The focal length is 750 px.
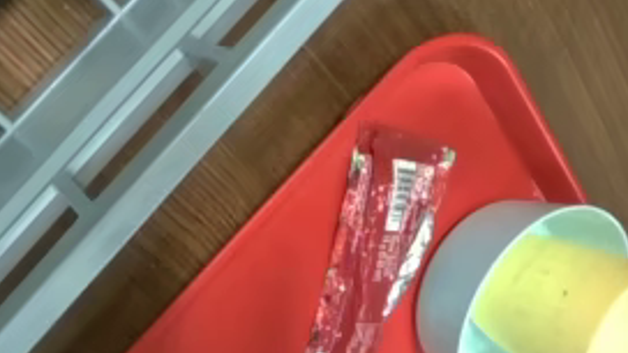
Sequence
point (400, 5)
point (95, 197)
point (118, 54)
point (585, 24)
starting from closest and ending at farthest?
point (95, 197), point (118, 54), point (400, 5), point (585, 24)

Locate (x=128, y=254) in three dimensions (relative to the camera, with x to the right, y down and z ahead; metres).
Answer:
(-0.074, 0.031, 0.295)

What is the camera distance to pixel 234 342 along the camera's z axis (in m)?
0.331

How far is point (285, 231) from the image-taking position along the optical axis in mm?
328

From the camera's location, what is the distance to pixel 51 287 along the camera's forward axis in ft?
0.572

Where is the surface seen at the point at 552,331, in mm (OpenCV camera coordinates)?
(103, 67, 330)

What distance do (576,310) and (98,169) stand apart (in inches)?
8.59

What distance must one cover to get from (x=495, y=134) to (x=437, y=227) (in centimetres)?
5.4

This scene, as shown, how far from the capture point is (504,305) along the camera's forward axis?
0.344m

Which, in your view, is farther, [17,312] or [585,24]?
[585,24]

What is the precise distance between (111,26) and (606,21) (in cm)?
27.3

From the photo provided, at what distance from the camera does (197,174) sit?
0.301m

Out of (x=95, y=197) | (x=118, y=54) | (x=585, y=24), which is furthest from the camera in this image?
(x=585, y=24)

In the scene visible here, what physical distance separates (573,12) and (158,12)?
0.242m

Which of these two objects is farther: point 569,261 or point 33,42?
point 569,261

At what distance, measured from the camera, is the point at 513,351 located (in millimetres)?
349

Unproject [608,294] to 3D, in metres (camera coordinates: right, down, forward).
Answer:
(0.124, 0.050, 0.324)

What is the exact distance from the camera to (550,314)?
13.07 inches

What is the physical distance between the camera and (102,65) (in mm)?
232

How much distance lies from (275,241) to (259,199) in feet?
0.068

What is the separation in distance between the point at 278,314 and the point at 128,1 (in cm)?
15.8

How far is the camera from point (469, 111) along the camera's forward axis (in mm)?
364

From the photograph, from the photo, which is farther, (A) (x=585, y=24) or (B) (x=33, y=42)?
(A) (x=585, y=24)
